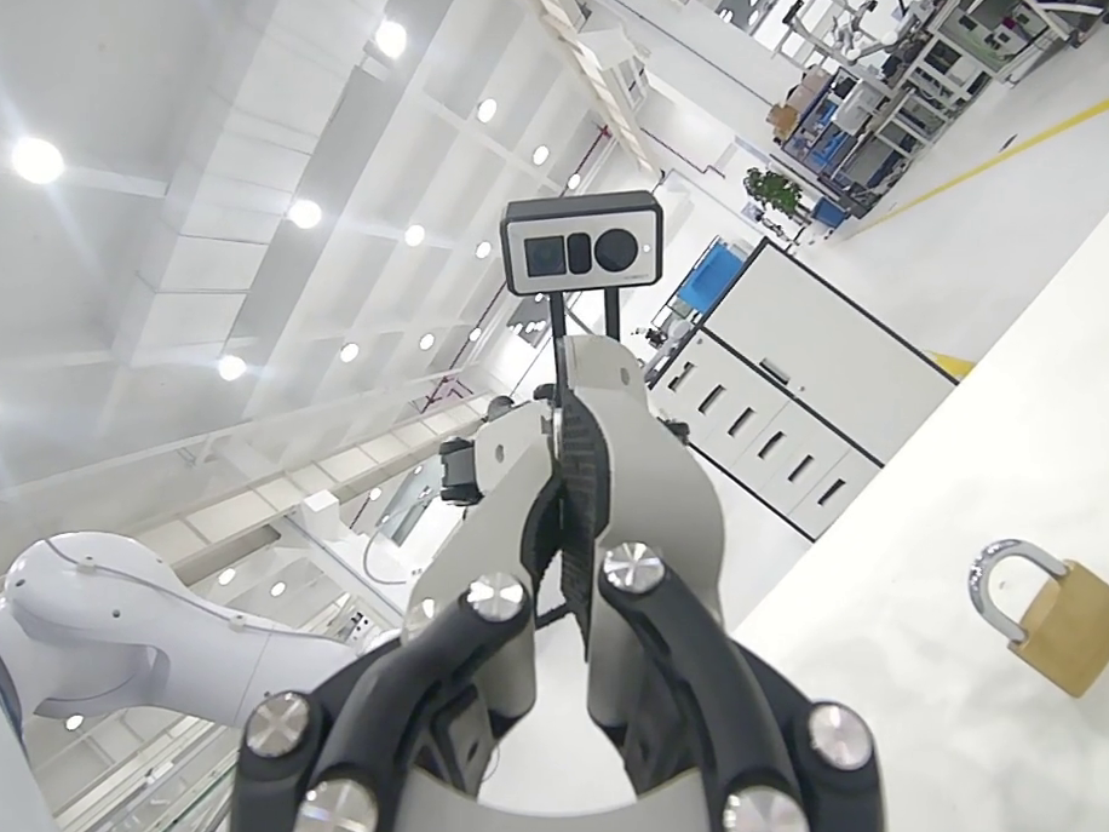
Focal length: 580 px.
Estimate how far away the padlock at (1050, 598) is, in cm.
23.2
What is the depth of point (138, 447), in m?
3.916
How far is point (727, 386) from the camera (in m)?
2.166
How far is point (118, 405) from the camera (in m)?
3.597
